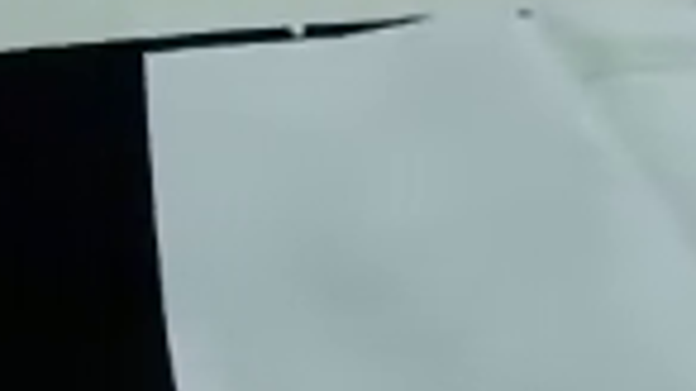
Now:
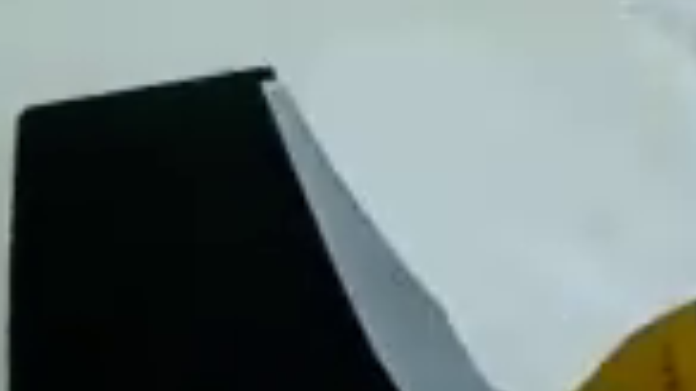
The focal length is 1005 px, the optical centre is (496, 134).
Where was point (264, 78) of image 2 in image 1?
[147, 51]
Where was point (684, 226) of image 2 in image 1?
[500, 256]
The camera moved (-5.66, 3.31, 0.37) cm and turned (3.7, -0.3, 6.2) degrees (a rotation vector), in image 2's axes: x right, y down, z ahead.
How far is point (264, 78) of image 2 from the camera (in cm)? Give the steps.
Match in image 1: (147, 51)
Lens distortion: too large to triangulate
Depth ≈ 45.1 cm
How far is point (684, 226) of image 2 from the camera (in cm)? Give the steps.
Match in image 1: (500, 256)
Lens distortion: small
Corrected for the turn = (500, 256) rotated by (-3.7, 0.3, -6.2) degrees = (522, 321)
Disparity in x = 522 − 684 = -162 px
Pixels from centre = 522 − 496 = 26 px
Depth = (focal length × move right − pixels from centre × move ahead) ÷ disparity = (1005 × (-5.66) − 26 × 0.37) ÷ (-162) = (-5688.3 − 9.62) ÷ (-162) = -5697.92 ÷ (-162) = 35.2 cm
